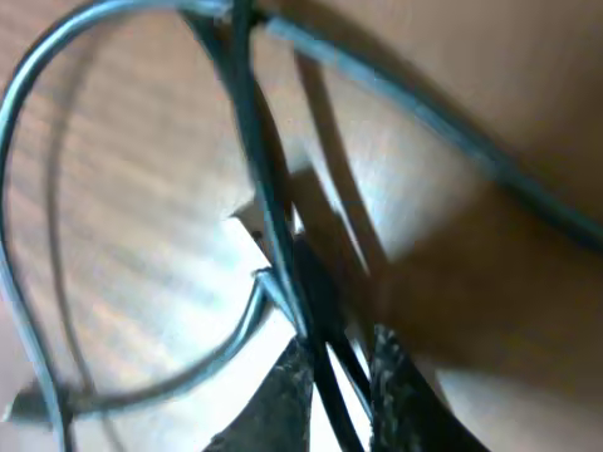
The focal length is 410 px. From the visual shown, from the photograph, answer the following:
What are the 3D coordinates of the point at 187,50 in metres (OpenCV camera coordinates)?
(-0.026, -0.041, 0.096)

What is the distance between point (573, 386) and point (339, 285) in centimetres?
5.3

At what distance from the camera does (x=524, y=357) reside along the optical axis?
3.23 inches

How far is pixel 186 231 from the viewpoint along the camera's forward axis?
0.111m

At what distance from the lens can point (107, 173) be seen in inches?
4.62

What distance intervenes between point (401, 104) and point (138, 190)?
0.074 m

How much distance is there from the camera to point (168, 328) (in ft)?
0.406

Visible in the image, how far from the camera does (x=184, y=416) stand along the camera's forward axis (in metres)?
0.132

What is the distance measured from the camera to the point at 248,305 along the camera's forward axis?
109 mm

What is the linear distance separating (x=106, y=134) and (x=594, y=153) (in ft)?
0.376

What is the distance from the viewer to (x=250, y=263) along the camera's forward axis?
0.105 meters

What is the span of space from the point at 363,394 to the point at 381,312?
0.020 metres

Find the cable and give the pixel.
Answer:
(265, 188)

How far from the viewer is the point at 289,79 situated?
8.8cm

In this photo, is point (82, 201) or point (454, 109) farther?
point (82, 201)

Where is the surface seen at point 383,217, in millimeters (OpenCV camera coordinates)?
(18, -2, 87)

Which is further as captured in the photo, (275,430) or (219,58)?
(219,58)

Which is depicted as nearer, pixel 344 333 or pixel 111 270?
pixel 344 333
